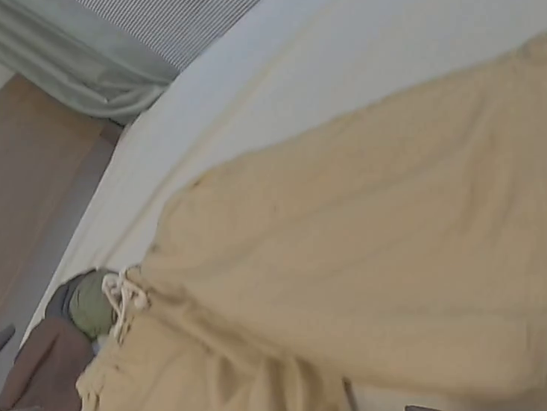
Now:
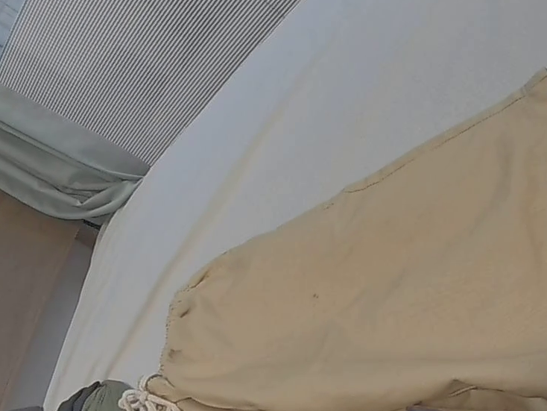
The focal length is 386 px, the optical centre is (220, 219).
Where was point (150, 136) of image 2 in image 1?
[188, 40]
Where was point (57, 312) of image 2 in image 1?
[73, 203]
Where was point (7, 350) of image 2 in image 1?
[21, 233]
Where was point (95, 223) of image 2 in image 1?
[119, 122]
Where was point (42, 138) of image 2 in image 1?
[75, 33]
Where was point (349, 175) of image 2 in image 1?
[341, 105]
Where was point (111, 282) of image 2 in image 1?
[124, 179]
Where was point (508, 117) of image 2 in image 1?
[497, 73]
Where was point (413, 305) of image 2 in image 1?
[357, 236]
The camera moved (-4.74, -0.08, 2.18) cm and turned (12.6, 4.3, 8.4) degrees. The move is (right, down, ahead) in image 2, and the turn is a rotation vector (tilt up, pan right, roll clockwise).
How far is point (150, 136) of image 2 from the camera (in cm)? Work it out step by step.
In image 1: (188, 40)
Lens distortion: too large to triangulate
Estimated depth ≈ 136.1 cm
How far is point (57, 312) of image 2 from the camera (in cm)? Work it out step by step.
In image 1: (73, 203)
Lens distortion: too large to triangulate
Estimated depth ≈ 111.9 cm
